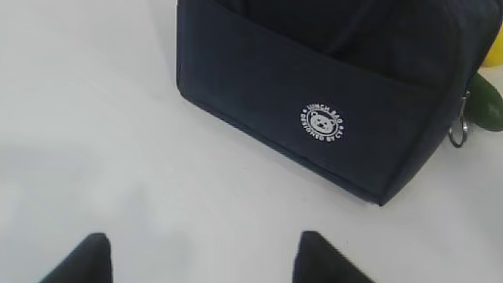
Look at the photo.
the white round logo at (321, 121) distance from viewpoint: 360 millimeters
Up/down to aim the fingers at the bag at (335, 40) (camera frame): up
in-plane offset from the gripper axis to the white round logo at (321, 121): right by 93 millimeters / down by 43 millimeters
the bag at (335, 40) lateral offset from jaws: right by 86 millimeters
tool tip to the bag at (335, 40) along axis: 204 millimeters
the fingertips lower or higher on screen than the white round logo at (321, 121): lower
